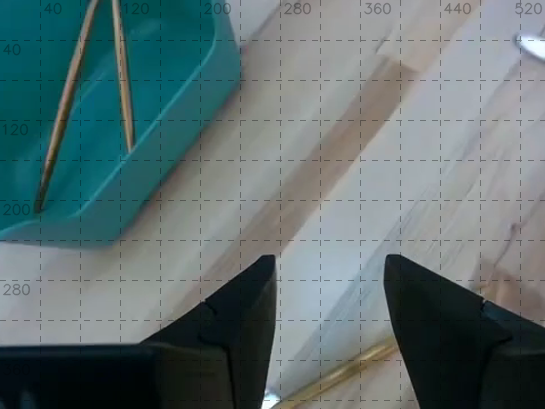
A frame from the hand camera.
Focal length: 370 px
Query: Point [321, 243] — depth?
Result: 8.6 inches
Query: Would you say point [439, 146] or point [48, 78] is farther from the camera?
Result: point [48, 78]
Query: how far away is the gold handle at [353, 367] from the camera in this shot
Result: 7.4 inches
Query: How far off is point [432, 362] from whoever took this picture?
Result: 2.9 inches
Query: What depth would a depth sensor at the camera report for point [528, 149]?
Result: 8.0 inches
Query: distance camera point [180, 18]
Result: 11.4 inches
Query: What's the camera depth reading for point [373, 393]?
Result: 7.2 inches
